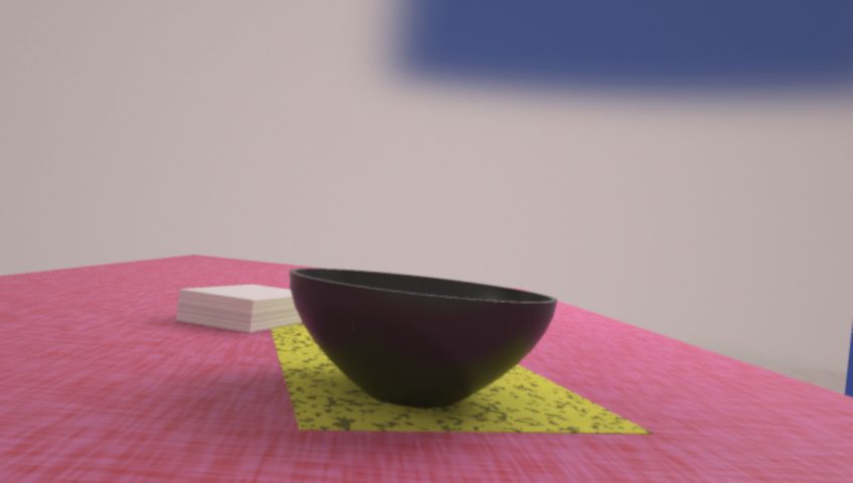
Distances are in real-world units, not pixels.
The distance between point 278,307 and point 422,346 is 0.331 meters.
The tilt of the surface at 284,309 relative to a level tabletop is 90 deg.
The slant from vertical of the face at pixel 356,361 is 44 deg.
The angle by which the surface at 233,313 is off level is 90 deg.
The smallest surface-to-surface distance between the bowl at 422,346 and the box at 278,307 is 0.144 meters.
